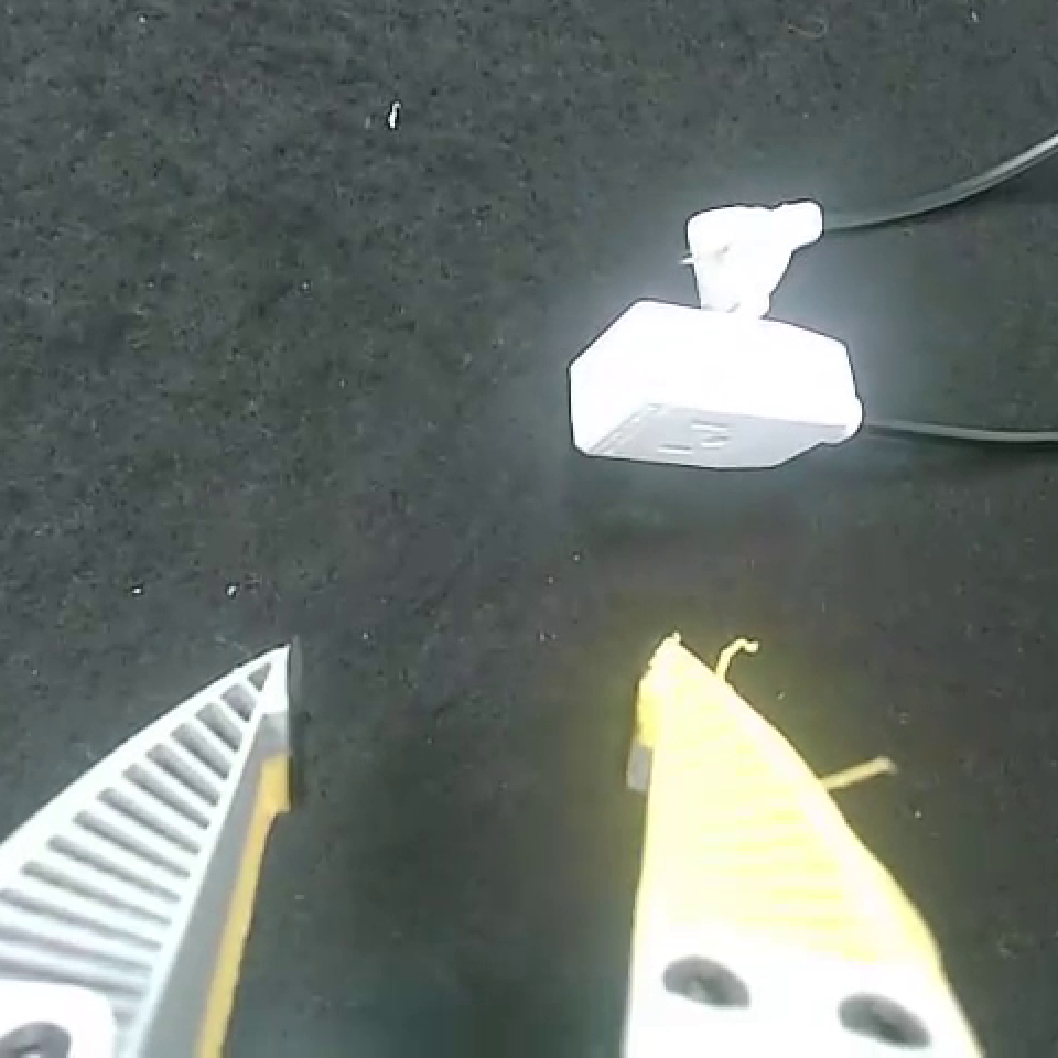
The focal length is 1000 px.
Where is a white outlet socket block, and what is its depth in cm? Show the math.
Position in the image: (686, 386)
Endpoints: (569, 372), (860, 404)
Apparent span = √((860 - 569)² + (404 - 372)²) = 293 px
True span ≈ 5.6 cm
Depth = focal length · true span / apparent span = 1000 · 5.6 / 293 = 19.1 cm
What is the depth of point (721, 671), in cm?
20.1
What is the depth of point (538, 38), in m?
0.241
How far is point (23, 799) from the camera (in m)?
0.167
